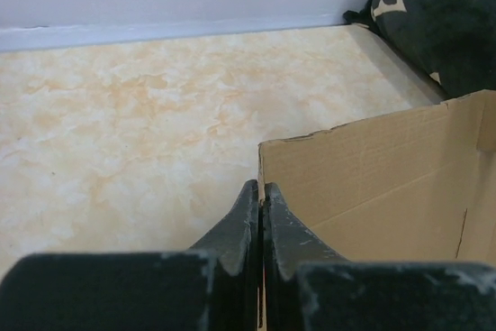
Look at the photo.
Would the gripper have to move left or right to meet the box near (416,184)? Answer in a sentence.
To center on the box near (416,184), the arm must translate right.
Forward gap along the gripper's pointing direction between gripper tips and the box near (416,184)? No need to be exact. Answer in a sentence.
Measured along the approach axis, the fingertips are short of the box near (416,184) by 7 centimetres.
